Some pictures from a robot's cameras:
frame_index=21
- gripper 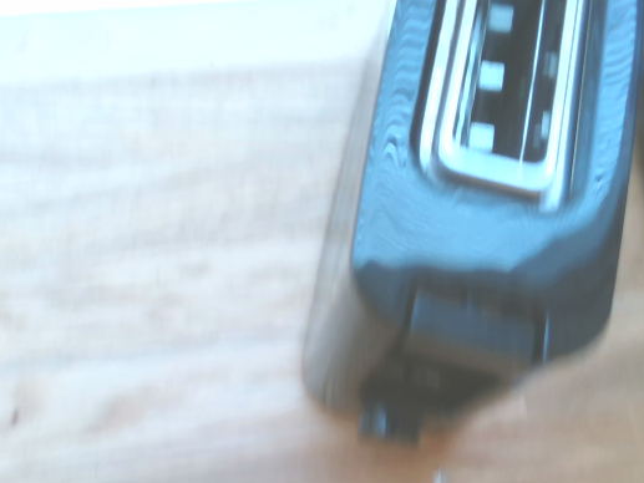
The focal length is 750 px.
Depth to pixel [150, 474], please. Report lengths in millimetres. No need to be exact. 306
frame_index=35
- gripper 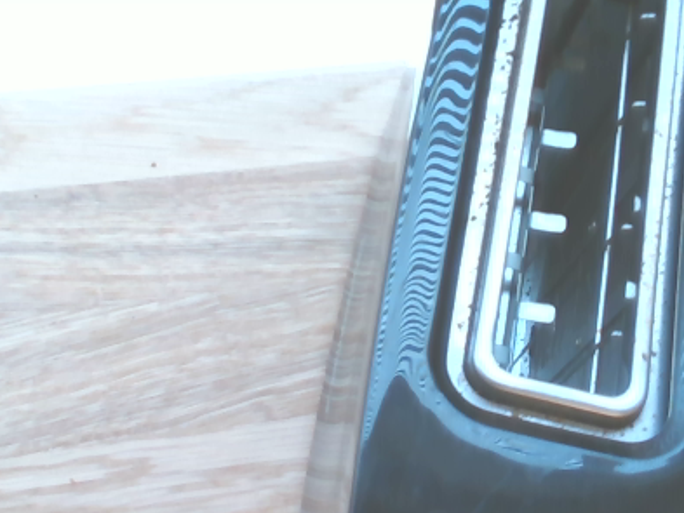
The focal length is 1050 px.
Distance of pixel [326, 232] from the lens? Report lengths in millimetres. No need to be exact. 378
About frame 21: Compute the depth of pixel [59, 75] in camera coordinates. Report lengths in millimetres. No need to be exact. 368
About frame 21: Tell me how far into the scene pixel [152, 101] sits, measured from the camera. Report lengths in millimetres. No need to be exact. 370
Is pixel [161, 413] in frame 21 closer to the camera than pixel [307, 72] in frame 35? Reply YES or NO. YES
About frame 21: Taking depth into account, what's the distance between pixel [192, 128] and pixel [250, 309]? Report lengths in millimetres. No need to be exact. 95
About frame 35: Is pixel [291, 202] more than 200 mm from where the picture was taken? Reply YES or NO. YES
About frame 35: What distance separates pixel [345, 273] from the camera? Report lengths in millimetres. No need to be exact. 374
